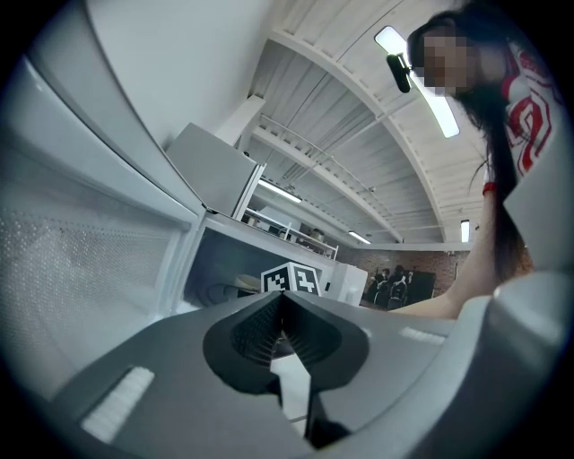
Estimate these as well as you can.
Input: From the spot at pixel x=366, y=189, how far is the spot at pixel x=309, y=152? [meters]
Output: 1.32
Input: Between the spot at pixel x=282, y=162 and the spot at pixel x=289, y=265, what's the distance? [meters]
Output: 2.71
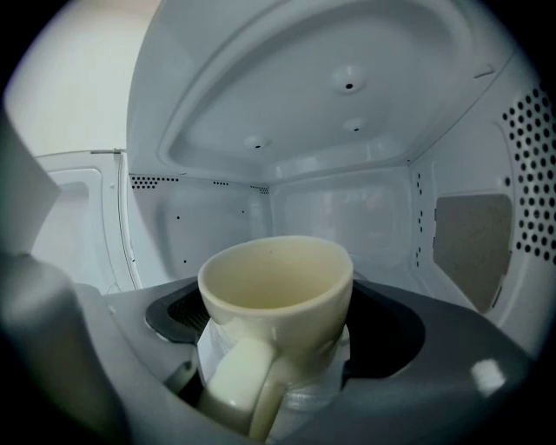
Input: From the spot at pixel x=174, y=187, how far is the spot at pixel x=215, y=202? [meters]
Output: 0.06
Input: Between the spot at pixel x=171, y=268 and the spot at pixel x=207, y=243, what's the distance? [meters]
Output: 0.06
